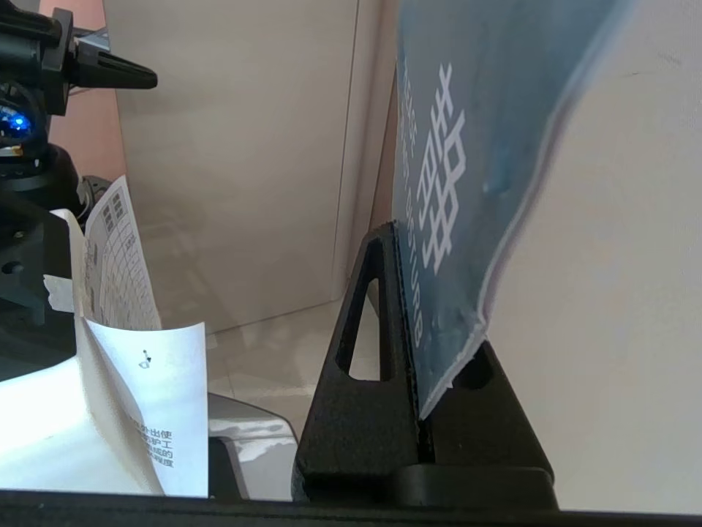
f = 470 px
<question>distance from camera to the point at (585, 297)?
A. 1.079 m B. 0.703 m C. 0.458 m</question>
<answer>C</answer>
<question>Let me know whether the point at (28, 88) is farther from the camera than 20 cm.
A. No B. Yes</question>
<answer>B</answer>
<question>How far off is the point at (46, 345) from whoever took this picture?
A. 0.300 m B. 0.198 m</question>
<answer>B</answer>
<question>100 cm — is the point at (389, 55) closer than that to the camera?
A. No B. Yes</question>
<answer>B</answer>
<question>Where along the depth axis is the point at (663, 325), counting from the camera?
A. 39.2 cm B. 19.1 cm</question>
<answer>A</answer>
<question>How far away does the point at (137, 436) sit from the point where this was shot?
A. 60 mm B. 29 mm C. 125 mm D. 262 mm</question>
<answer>D</answer>
